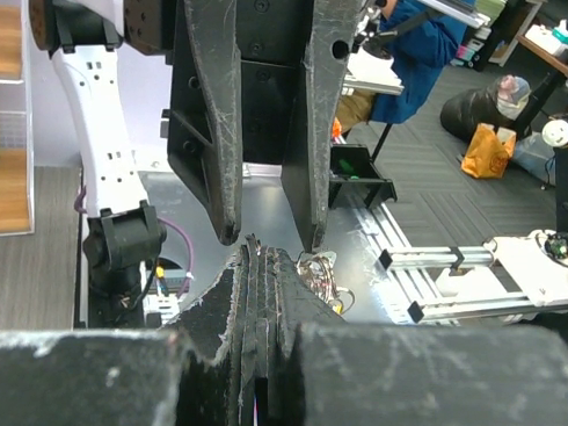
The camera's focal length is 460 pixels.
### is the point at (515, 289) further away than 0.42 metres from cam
Yes.

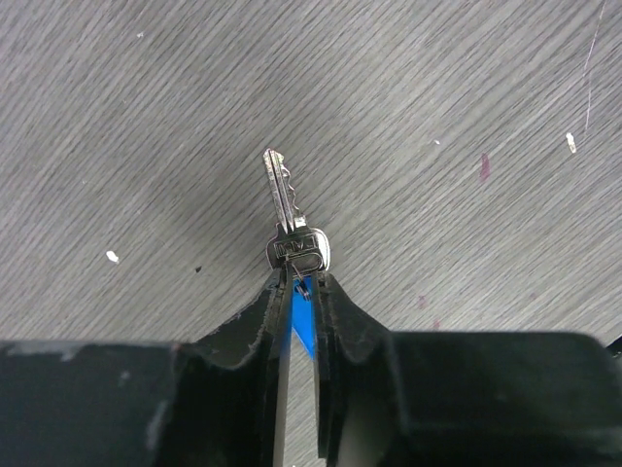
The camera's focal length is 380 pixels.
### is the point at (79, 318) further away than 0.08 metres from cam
Yes.

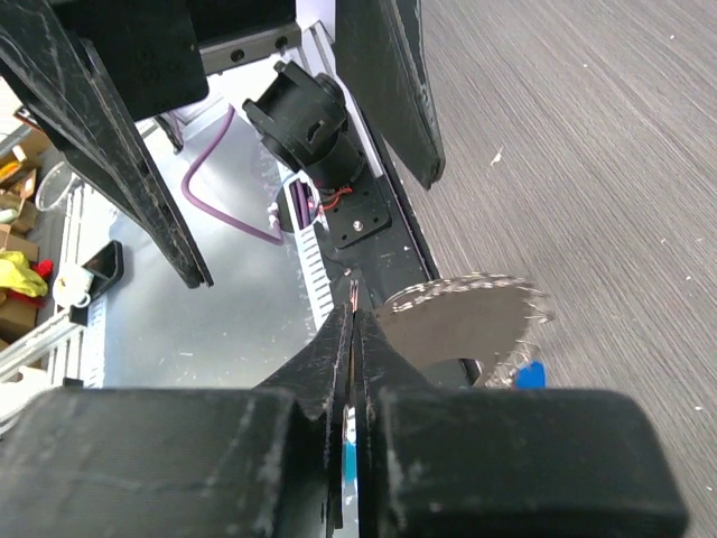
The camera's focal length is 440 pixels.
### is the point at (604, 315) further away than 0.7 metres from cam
No.

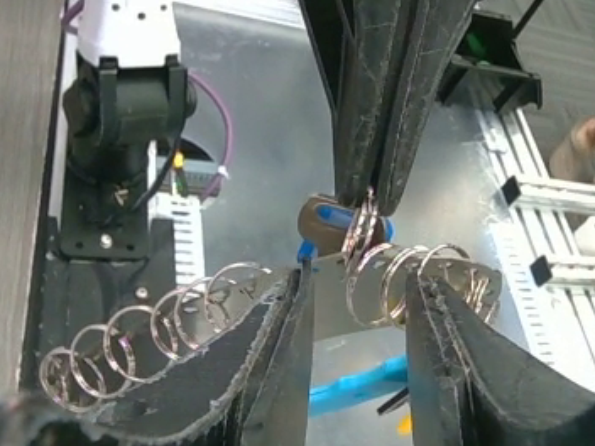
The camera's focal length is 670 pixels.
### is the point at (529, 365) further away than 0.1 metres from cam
No.

